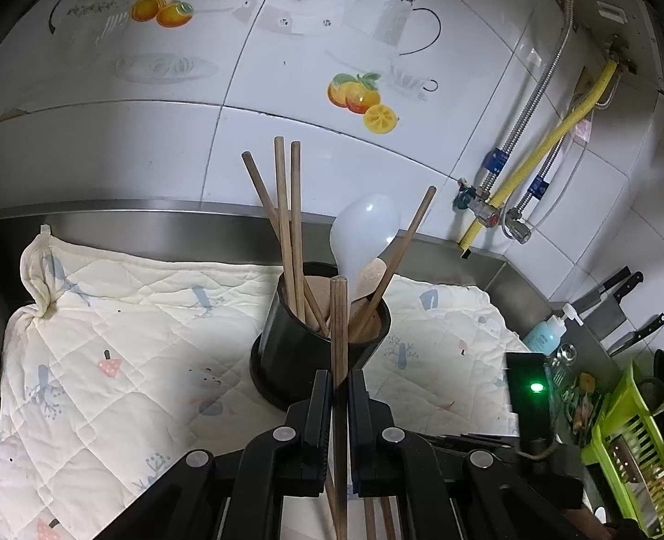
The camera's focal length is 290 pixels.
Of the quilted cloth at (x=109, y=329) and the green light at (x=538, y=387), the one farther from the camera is the quilted cloth.
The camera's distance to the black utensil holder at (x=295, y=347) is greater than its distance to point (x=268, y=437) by 141 mm.
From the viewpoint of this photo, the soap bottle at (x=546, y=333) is 456 mm away.
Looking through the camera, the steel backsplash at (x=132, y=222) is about 242 mm away.
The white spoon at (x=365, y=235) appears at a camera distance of 274 mm.
